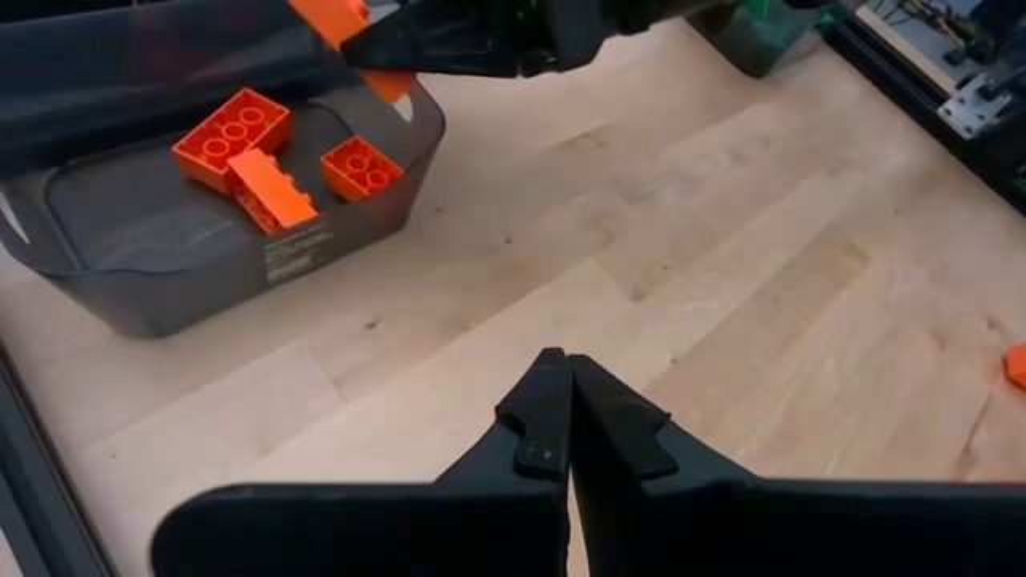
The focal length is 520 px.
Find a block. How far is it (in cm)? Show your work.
Pixel: (361, 170)
Opposite edges: (332, 187), (380, 153)
Size in the image = sqrt((380 - 332)^2 + (187 - 153)^2) = 59 px
Actual size ≈ 3.8 cm
Depth = focal length * actual size / size in the image = 520 * 3.8 / 59 = 33.5 cm
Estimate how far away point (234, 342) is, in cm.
27.8
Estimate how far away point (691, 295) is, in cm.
39.0
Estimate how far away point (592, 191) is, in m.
0.411
